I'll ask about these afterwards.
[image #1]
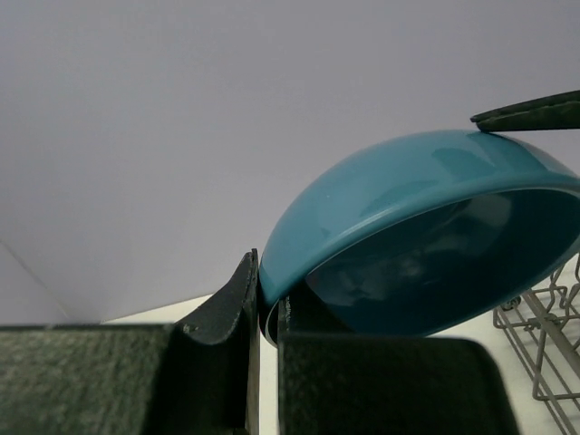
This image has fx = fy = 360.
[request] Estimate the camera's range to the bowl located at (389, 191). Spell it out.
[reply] Four inches.
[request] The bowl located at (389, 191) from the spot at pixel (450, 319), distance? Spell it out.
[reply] Four inches.
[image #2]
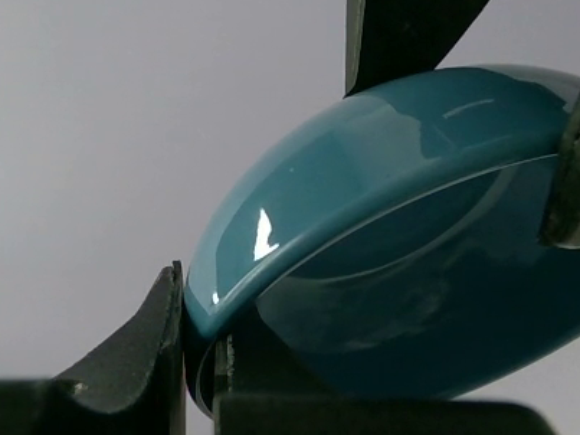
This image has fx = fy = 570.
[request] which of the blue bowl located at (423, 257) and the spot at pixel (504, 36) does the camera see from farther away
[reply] The spot at pixel (504, 36).
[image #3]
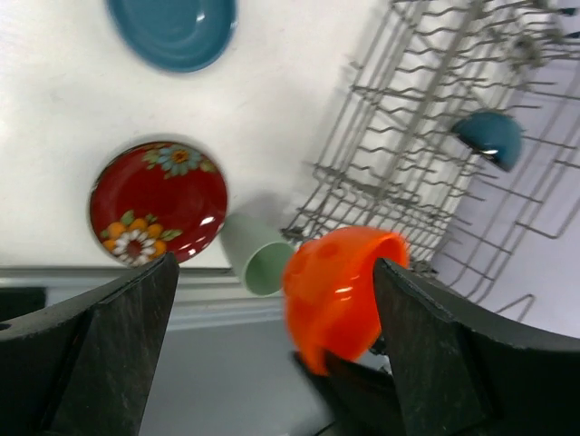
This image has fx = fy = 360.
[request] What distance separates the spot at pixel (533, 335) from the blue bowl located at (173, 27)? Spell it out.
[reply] Fifteen inches.
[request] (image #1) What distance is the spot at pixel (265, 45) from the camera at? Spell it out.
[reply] Nineteen inches.
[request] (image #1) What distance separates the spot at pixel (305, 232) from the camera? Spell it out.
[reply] Four inches.
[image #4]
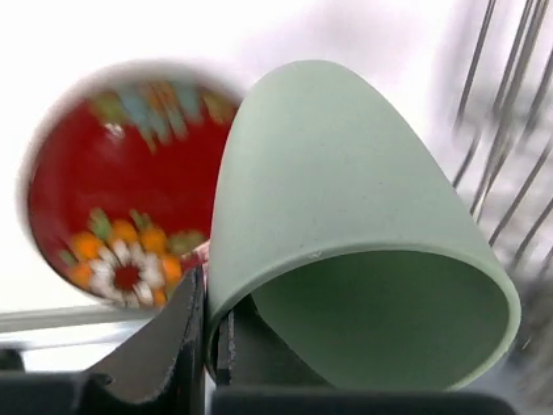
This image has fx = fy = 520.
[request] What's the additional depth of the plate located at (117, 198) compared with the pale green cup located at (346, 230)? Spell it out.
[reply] Eight inches.
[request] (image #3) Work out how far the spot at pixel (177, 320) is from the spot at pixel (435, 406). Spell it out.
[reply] Nineteen inches.
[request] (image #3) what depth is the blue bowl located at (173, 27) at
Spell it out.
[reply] Fourteen inches.
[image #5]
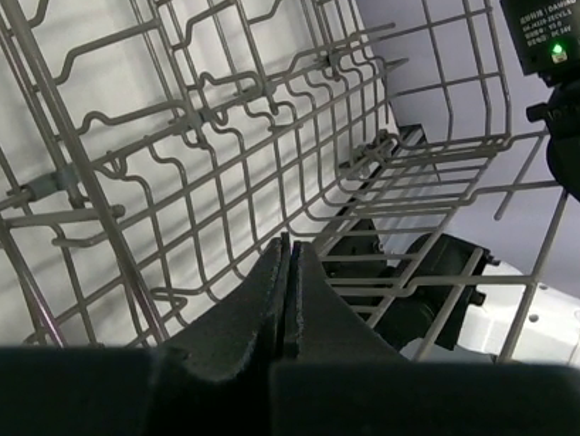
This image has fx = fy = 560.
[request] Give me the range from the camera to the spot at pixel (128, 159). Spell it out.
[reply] Fifteen inches.
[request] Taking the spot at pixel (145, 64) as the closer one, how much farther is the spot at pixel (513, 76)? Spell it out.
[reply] Eight inches.
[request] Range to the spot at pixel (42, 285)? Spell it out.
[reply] Thirteen inches.
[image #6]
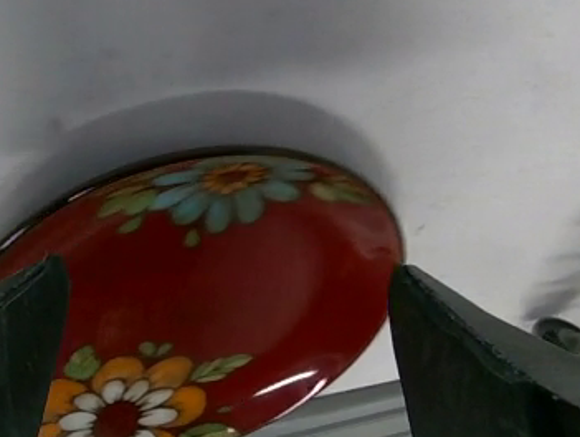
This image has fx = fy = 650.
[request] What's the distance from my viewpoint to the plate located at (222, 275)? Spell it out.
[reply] Nine inches.
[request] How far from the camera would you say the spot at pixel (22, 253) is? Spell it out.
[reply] Seven inches.
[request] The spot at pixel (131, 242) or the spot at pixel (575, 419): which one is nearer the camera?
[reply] The spot at pixel (575, 419).
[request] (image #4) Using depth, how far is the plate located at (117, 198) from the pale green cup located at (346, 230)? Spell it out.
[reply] Nine inches.
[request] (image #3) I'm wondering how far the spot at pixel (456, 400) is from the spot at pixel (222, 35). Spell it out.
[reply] Fourteen inches.
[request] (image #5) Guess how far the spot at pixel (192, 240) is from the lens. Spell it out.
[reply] Sixteen inches.
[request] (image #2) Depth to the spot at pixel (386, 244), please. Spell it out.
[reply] Seven inches.
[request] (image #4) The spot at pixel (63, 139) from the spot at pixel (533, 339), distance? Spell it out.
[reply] Seventeen inches.
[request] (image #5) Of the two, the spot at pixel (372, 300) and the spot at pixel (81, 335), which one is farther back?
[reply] The spot at pixel (372, 300).
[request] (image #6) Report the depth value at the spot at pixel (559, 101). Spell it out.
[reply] Nine inches.
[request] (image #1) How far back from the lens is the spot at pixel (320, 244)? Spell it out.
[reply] Four inches.
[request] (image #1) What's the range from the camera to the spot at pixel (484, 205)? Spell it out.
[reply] Six inches.
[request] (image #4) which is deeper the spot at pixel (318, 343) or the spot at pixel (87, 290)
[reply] The spot at pixel (87, 290).
